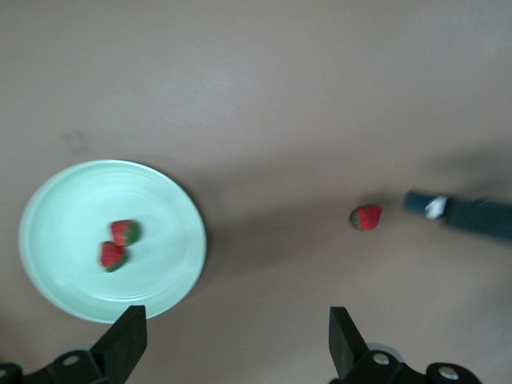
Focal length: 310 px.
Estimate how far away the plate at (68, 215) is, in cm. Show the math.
Actual size ≈ 20.2 cm
Opposite edges: (21, 252), (204, 228)
Apparent size = √((204 − 21)² + (252 − 228)²) = 185 px
Depth = focal length × actual size / apparent size = 310 × 20.2 / 185 = 33.8 cm
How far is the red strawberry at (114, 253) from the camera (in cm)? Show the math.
Actual size ≈ 3.2 cm
Opposite edges: (114, 243), (114, 270)
Apparent size = 270 − 243 = 27 px
Depth = focal length × actual size / apparent size = 310 × 3.2 / 27 = 36.7 cm
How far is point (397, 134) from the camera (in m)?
0.407
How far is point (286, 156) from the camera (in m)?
0.390
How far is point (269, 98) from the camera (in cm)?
37.3
